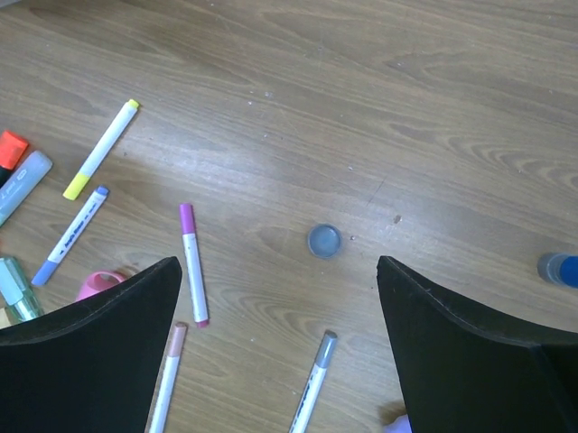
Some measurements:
Straight-line distance, point (x=141, y=416) to point (x=323, y=119) in centimeters? A rough figure will do. Tell me briefly.
Roughly 30 centimeters.
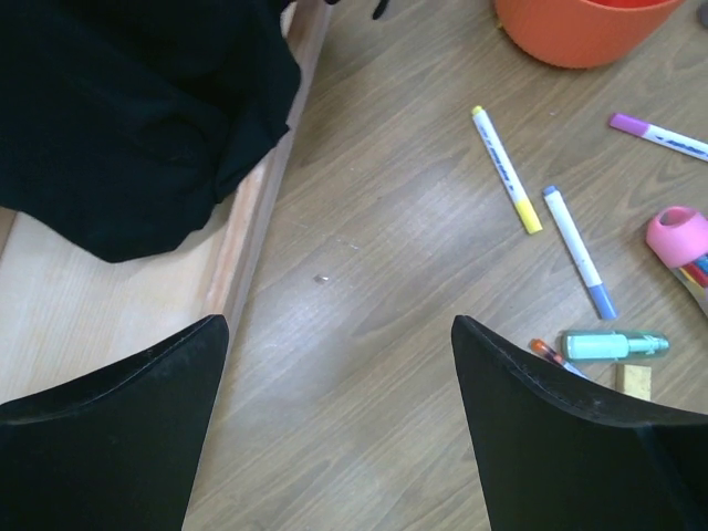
Straight-line distance, point (x=298, y=434) to point (x=657, y=337) in centimeters? A rough figure will do. Tell me briefly.
Roughly 31 centimeters.
